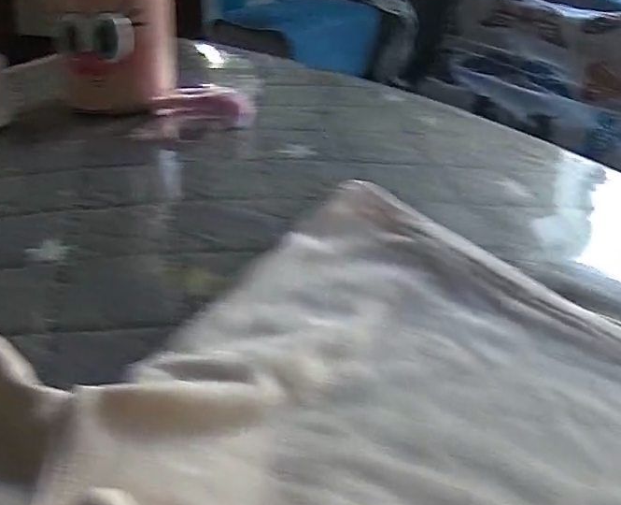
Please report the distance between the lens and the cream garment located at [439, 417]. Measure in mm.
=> That's 243 millimeters.
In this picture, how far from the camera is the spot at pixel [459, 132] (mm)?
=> The depth is 514 millimeters.
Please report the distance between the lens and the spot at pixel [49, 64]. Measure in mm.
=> Looks like 601 millimeters.
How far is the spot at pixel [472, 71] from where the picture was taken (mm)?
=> 1603 millimeters from the camera.
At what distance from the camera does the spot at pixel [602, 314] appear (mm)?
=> Roughly 322 millimeters from the viewpoint.
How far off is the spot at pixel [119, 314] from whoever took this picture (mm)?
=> Roughly 275 millimeters from the viewpoint.
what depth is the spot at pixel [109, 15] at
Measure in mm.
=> Looks like 441 millimeters.
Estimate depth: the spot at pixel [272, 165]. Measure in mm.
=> Estimated at 419 millimeters.
